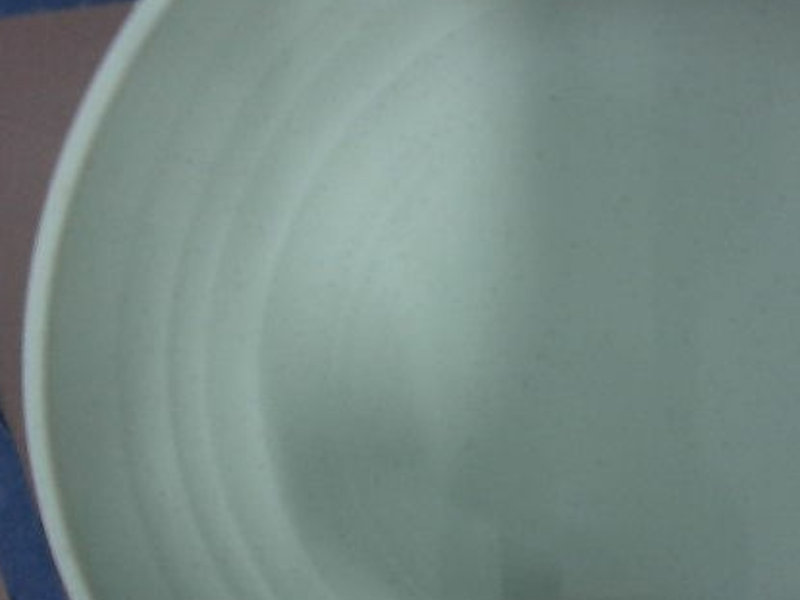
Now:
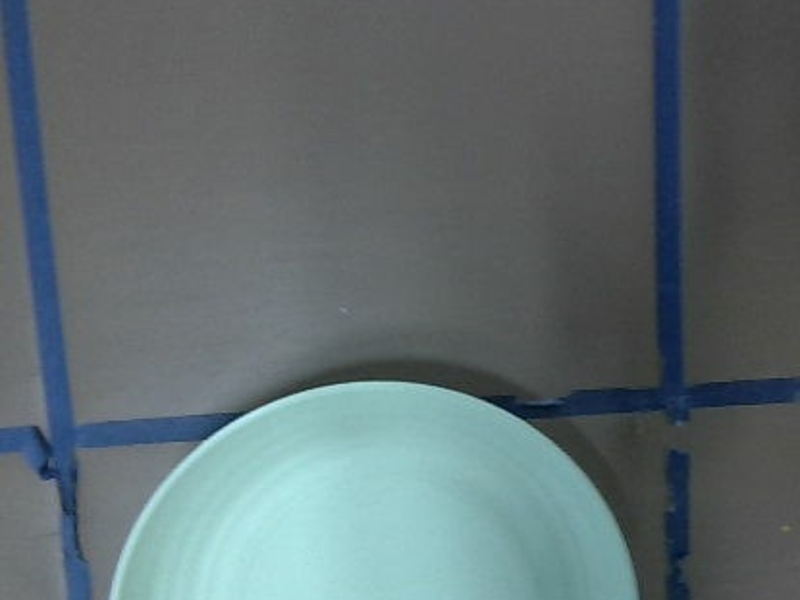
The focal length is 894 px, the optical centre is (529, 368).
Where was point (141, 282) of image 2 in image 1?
out of view
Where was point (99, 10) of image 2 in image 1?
out of view
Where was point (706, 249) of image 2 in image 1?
out of view
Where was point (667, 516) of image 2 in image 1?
out of view
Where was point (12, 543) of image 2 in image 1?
out of view
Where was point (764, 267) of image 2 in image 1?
out of view
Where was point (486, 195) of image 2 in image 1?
out of view
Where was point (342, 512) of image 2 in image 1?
[559, 166]
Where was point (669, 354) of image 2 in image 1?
out of view
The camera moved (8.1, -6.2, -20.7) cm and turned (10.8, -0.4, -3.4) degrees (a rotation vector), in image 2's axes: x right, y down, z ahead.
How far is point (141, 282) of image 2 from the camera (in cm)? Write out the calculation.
Same point in image 1: out of view, so can't triangulate
Depth by eye ≈ 34.4 cm
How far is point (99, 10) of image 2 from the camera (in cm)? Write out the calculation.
Same point in image 1: out of view, so can't triangulate
Depth by eye ≈ 33.0 cm
